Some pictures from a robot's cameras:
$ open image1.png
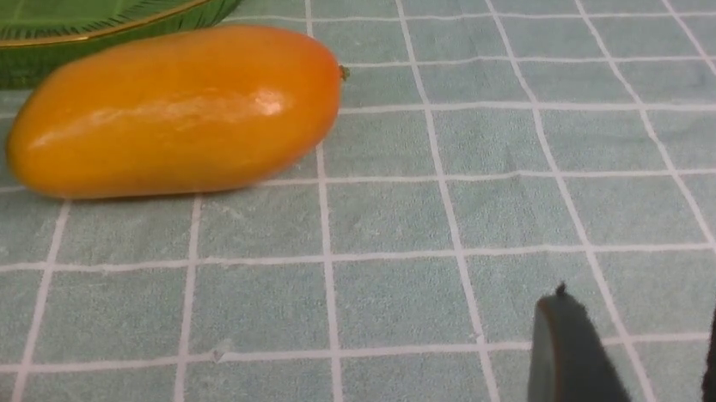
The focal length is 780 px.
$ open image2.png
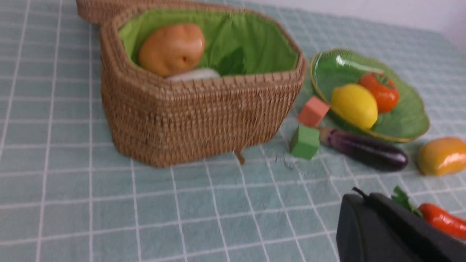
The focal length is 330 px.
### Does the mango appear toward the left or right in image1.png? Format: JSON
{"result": "left"}

